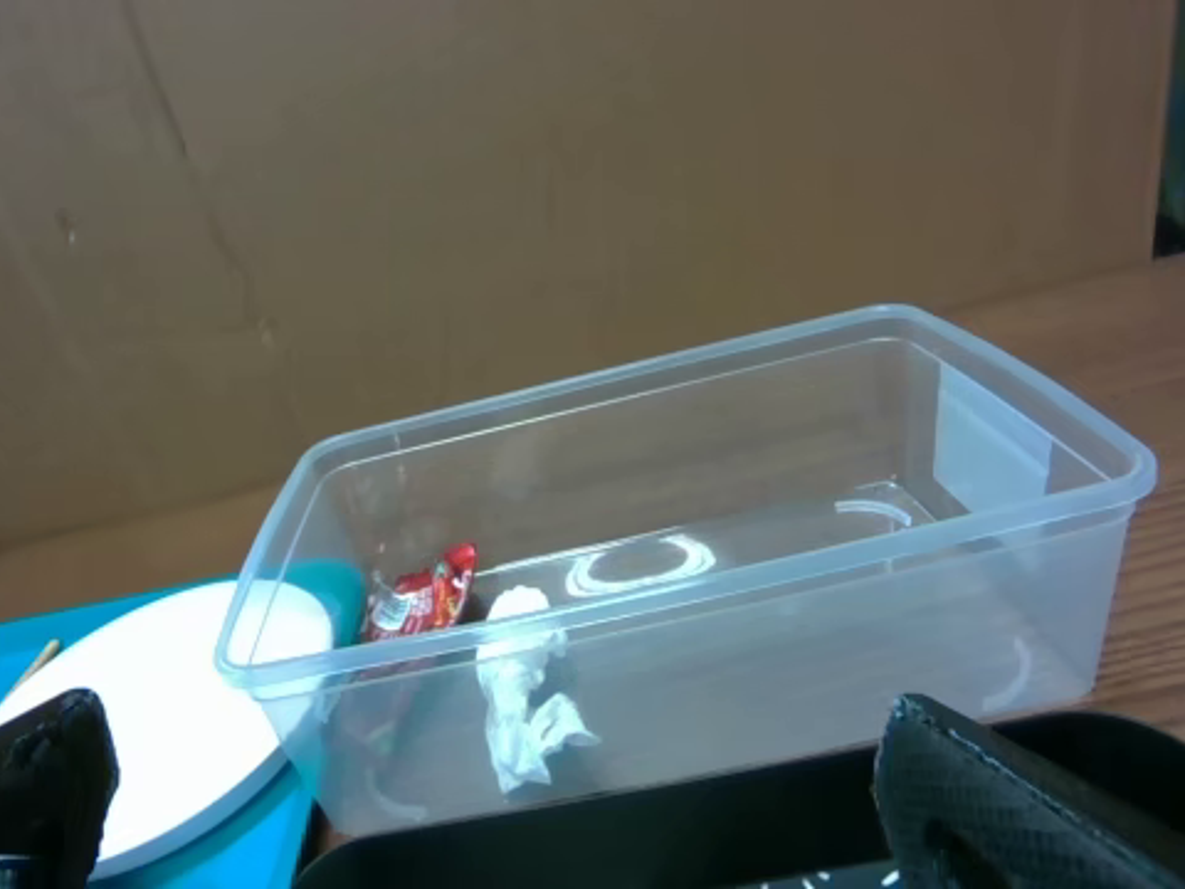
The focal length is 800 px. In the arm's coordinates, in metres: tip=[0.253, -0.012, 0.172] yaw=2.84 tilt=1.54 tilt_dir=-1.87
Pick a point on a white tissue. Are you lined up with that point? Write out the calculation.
White tissue: at (529, 737)
Where the gripper would land if it went straight down: below the picture
Gap right in the picture ≈ -0.025 m
Gap up in the picture ≈ 0.143 m
Picture right, in the arm's axes = (cos(yaw), sin(yaw)) = (cos(2.84), sin(2.84)) = (-0.955, 0.297)
Picture up, in the arm's axes = (-sin(yaw), cos(yaw)) = (-0.297, -0.955)
Move = gap right * picture right + gap up * picture up = -0.025 * (-0.955, 0.297) + 0.143 * (-0.297, -0.955) = (-0.019, -0.144) m
Target = tip + move = (0.253, -0.012) + (-0.019, -0.144) = (0.234, -0.156) m
Distance to move = sqrt((-0.019)^2 + (-0.144)^2) = 0.145 m
Lined up (within 0.02 m)? 0.145 >= 0.02, so no
